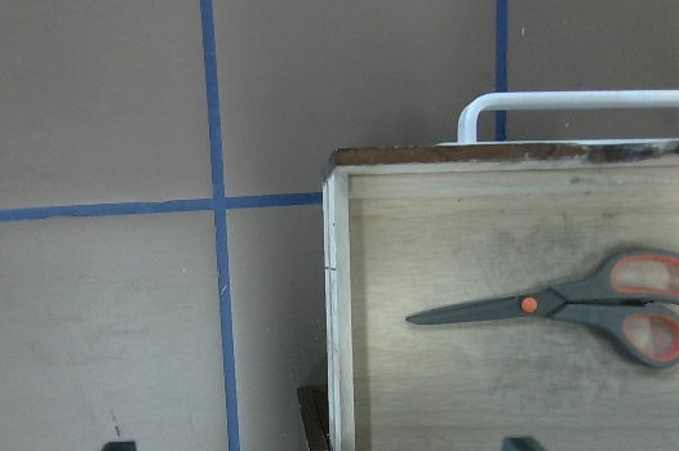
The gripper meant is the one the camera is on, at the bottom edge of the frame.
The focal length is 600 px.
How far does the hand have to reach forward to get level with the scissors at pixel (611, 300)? 25.0 cm.
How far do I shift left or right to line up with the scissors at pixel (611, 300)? Right by 20.6 cm.
